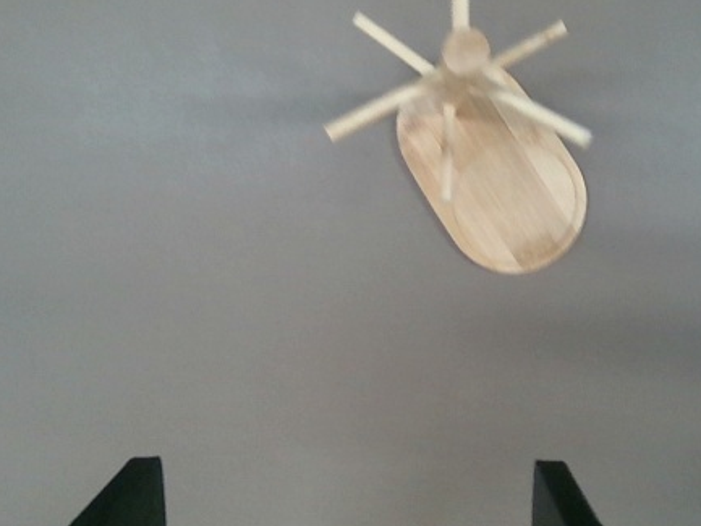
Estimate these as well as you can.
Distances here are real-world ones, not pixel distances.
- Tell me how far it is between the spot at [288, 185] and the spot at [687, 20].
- 41.2 centimeters
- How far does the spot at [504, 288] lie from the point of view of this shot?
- 62.6 centimeters
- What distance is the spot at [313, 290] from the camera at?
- 64.7 centimeters
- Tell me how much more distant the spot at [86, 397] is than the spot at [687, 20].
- 12.4 centimeters
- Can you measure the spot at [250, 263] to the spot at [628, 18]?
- 43.8 centimeters
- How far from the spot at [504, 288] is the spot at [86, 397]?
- 45.9 centimeters
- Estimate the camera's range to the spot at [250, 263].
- 64.9 centimeters
